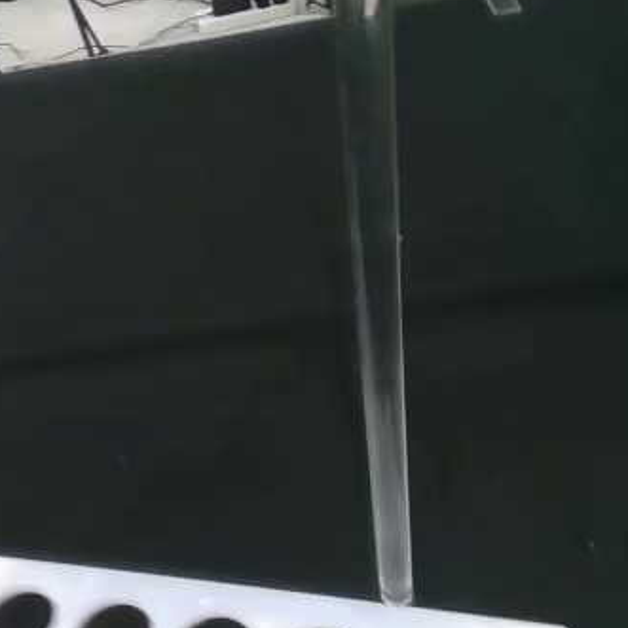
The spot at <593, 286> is 0 mm above the table.
